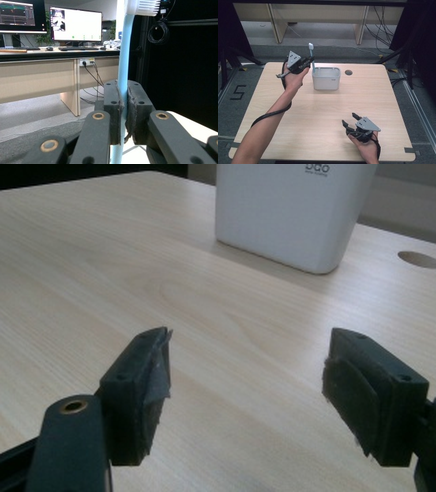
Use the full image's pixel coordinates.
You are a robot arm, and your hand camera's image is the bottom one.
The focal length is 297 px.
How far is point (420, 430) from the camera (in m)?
0.07
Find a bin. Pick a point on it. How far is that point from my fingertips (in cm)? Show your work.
Where the fingertips would meet: pixel (244, 345), depth ≈ 11.2 cm
Bin: pixel (287, 211), depth ≈ 27.7 cm
Ahead = object depth − fingertip depth = 27.7 − 11.2 = 16.5 cm
Right of the fingertips ≈ 5.4 cm
Down from the fingertips ≈ -11.6 cm
Distance = √(ahead² + right² + down²) = √(16.5² + 5.4² + (-11.6)²) = 20.9 cm
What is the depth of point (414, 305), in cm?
26.9
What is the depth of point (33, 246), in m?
0.30
